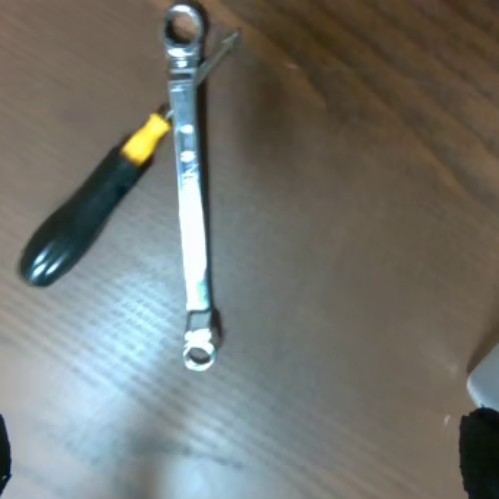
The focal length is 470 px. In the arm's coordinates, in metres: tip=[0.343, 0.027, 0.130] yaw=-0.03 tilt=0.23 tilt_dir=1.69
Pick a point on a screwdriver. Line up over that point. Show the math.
Screwdriver: at (63, 239)
Where the gripper would land: (245, 266)
Error right in the picture ≈ -0.085 m
Error up in the picture ≈ 0.015 m
Picture right, in the arm's axes = (cos(yaw), sin(yaw)) = (cos(-0.03), sin(-0.03)) = (1.000, -0.030)
Picture up, in the arm's axes = (-sin(yaw), cos(yaw)) = (0.030, 1.000)
Move = error right * picture right + error up * picture up = -0.085 * (1.000, -0.030) + 0.015 * (0.030, 1.000) = (-0.085, 0.018) m
Goal = tip + move = (0.343, 0.027) + (-0.085, 0.018) = (0.258, 0.045) m
Distance to move = sqrt((-0.085)^2 + 0.018^2) = 0.087 m
Lined up before moving (within 0.02 m)? 0.087 >= 0.02, so no
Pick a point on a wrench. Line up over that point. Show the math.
Wrench: at (182, 44)
Where the gripper would land: (245, 266)
Error right in the picture ≈ -0.029 m
Error up in the picture ≈ 0.103 m
Picture right, in the arm's axes = (cos(yaw), sin(yaw)) = (cos(-0.03), sin(-0.03)) = (1.000, -0.030)
Picture up, in the arm's axes = (-sin(yaw), cos(yaw)) = (0.030, 1.000)
Move = error right * picture right + error up * picture up = -0.029 * (1.000, -0.030) + 0.103 * (0.030, 1.000) = (-0.026, 0.104) m
Goal = tip + move = (0.343, 0.027) + (-0.026, 0.104) = (0.317, 0.131) m
Distance to move = sqrt((-0.026)^2 + 0.104^2) = 0.107 m
Lined up before moving (within 0.02 m)? 0.107 >= 0.02, so no
